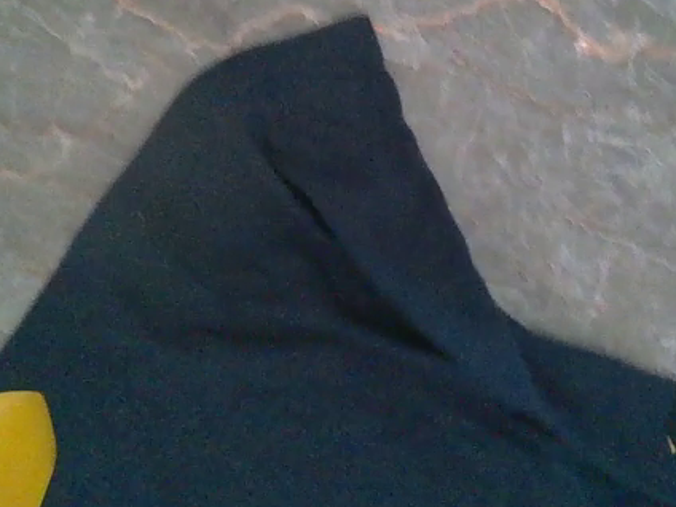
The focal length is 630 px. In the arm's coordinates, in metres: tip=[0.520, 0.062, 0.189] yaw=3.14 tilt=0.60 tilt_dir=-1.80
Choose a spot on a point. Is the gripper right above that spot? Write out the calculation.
Point: at (295, 319)
Spot straight below the gripper: (300, 314)
Offset right in the image ≈ -0.001 m
Offset up in the image ≈ -0.002 m
Image right, in the arm's axes = (cos(yaw), sin(yaw)) = (cos(3.14), sin(3.14)) = (-1.000, 0.002)
Image up, in the arm's axes = (-sin(yaw), cos(yaw)) = (-0.002, -1.000)
Move = offset right · image right + offset up · image up = -0.001 · (-1.000, 0.002) + (-0.002) · (-0.002, -1.000) = (0.001, 0.002) m
Target = tip + move = (0.520, 0.062) + (0.001, 0.002) = (0.521, 0.064) m
Length of the move = √(0.001² + 0.002²) = 0.002 m
Lined up (within 0.02 m)? 0.002 < 0.02, so yes
